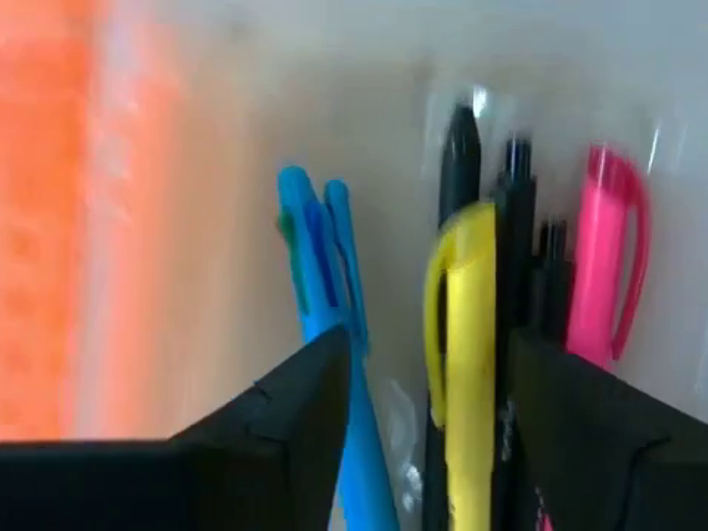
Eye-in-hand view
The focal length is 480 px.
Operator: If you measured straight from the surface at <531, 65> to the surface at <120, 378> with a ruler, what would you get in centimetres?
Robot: Approx. 14 centimeters
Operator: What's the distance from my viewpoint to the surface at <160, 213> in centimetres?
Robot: Approx. 13 centimeters
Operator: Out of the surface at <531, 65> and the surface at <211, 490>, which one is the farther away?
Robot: The surface at <531, 65>
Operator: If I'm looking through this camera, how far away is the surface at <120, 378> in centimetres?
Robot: Approx. 14 centimeters
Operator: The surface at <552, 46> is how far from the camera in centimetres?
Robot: Approx. 11 centimeters
